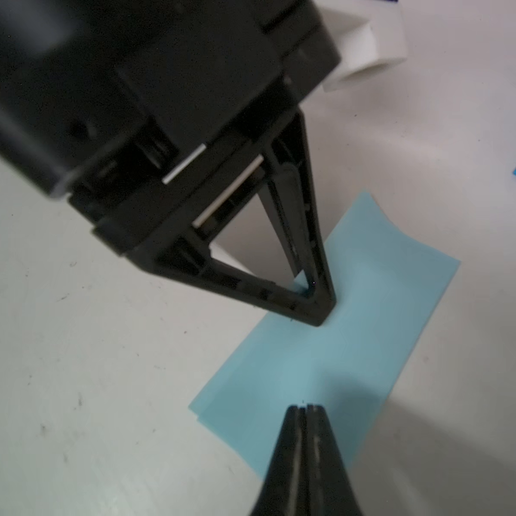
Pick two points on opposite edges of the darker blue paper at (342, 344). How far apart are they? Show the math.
Physical size ≈ 12.1 cm
Opposite edges: (247, 462), (423, 244)
Apparent size = sqrt((423 - 247)^2 + (462 - 244)^2) = 280 px
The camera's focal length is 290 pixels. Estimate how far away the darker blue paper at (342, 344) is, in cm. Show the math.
Depth = focal length * physical size / apparent size = 290 * 12.1 / 280 = 12.5 cm
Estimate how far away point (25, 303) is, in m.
0.160
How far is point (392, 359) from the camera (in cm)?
12.3
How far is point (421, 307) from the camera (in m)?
0.133
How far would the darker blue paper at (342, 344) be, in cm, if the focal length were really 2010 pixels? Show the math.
Depth = focal length * physical size / apparent size = 2010 * 12.1 / 280 = 86.9 cm
